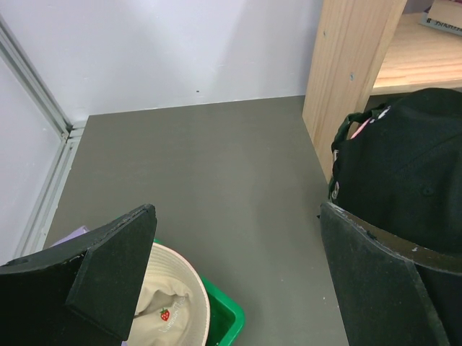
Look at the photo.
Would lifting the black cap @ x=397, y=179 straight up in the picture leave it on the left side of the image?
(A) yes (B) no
(B)

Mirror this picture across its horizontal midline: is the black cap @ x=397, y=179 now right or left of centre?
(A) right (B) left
(A)

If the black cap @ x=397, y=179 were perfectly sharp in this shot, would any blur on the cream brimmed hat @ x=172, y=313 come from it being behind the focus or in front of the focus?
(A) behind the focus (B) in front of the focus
(A)

